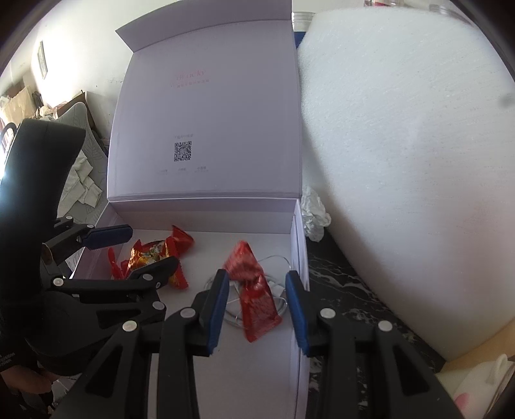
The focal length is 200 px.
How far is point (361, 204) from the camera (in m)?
0.163
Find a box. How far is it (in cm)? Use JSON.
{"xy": [204, 153], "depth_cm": 19.2}
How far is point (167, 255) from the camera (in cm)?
18.1
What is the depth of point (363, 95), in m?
0.119
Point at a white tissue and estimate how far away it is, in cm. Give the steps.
Location: (315, 219)
Edge pixels: (311, 187), (320, 240)
Size in the image = sqrt((320 - 311)^2 + (240 - 187)^2) = 54 px
Actual size: about 5.8 cm
Depth = focal length * actual size / size in the image = 200 * 5.8 / 54 = 21.5 cm
